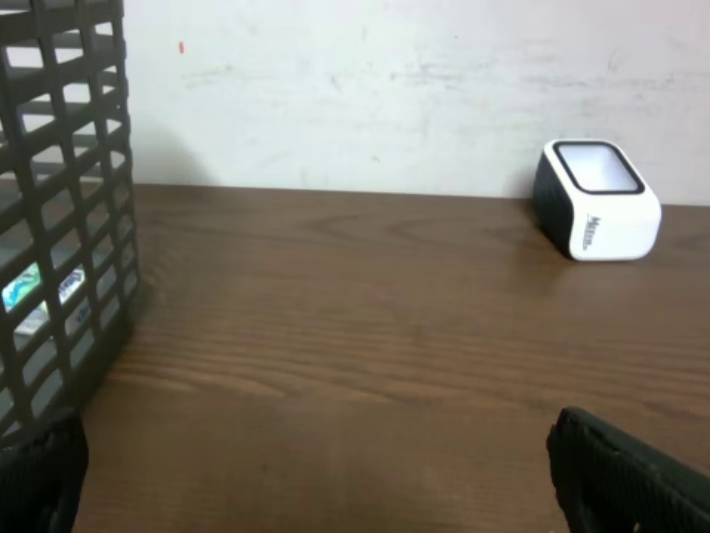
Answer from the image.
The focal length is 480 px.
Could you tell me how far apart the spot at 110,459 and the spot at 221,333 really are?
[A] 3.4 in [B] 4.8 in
B
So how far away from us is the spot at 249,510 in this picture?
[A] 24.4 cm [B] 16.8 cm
A
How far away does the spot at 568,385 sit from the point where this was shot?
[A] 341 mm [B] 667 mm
A
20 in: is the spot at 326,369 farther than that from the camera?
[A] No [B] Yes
A
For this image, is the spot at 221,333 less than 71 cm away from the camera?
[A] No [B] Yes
B
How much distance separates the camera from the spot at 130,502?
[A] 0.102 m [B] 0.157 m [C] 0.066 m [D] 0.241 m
D
